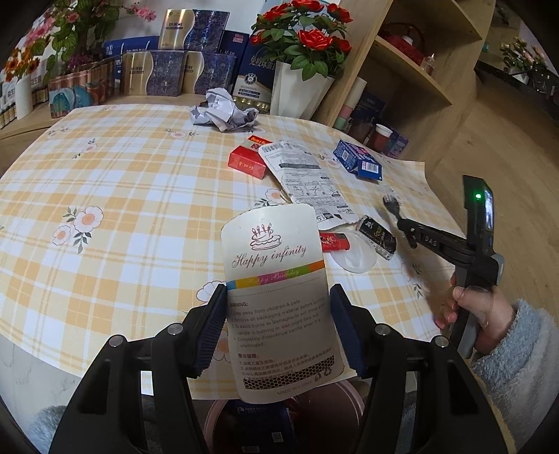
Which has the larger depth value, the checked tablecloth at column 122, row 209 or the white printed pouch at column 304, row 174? white printed pouch
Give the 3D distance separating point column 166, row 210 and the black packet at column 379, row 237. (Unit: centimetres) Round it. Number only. 27
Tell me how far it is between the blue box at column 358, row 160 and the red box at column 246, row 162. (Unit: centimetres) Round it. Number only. 24
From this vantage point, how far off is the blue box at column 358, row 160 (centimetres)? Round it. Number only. 41
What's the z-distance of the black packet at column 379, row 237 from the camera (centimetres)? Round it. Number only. 28
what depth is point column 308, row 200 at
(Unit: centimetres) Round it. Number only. 27
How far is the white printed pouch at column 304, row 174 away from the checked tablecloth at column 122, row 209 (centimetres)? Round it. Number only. 24
